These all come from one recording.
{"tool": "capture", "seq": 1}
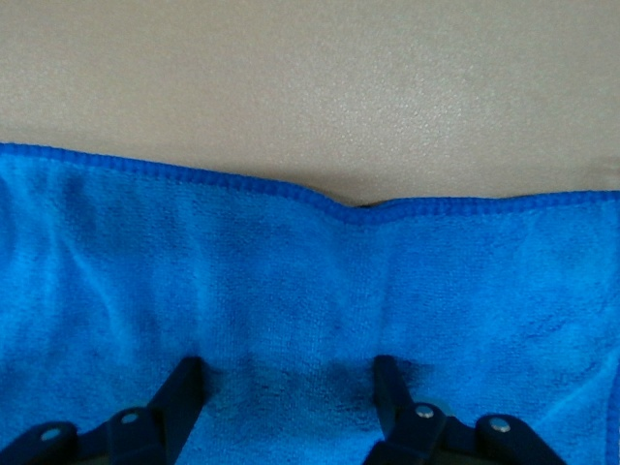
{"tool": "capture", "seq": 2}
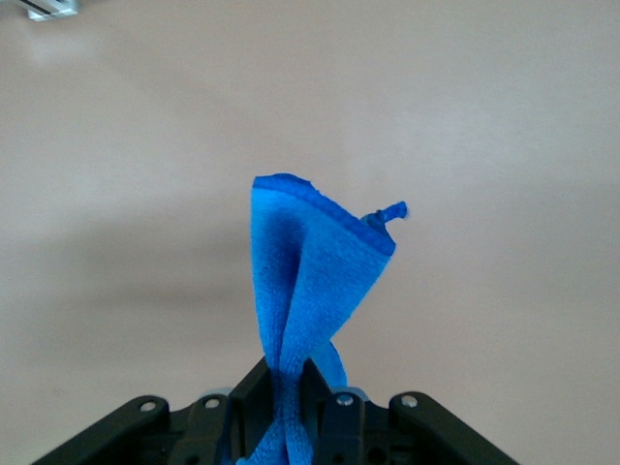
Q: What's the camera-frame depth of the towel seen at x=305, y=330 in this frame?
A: 14.3 centimetres
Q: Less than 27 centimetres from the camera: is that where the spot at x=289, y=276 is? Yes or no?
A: yes
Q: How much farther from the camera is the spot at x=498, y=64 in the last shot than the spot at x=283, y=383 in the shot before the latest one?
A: 35.3 centimetres
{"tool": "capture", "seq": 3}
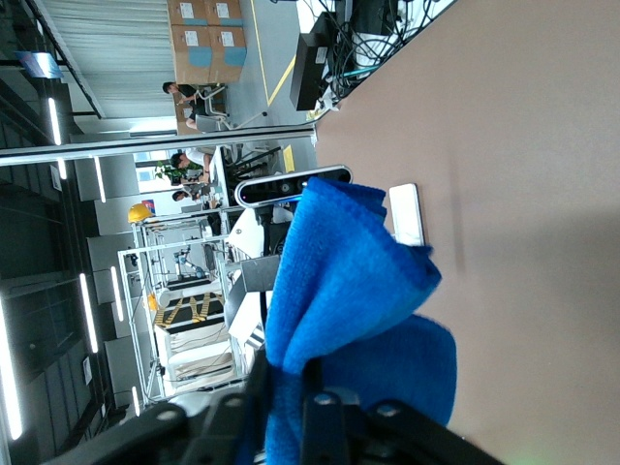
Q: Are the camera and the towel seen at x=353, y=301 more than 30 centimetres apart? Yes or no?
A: no
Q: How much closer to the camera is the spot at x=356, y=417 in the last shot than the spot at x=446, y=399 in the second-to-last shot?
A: 45.4 centimetres
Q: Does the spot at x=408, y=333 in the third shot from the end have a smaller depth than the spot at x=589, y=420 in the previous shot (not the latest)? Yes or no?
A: yes
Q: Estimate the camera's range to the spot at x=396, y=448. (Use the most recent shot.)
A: 10.0 centimetres
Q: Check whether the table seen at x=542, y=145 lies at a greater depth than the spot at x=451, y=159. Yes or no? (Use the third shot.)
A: no
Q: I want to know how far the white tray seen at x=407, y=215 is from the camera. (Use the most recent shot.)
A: 98.2 centimetres
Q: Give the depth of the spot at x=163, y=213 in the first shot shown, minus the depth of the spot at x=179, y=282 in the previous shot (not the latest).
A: -49.6 centimetres
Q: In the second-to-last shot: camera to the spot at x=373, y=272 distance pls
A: 13.9 centimetres
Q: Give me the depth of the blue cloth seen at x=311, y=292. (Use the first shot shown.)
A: 13.8 centimetres
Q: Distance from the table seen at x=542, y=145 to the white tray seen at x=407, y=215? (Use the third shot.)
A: 41.3 centimetres
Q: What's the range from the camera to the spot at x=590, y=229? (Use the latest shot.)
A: 54.7 centimetres
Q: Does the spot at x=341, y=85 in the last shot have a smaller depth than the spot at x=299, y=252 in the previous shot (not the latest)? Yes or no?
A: no
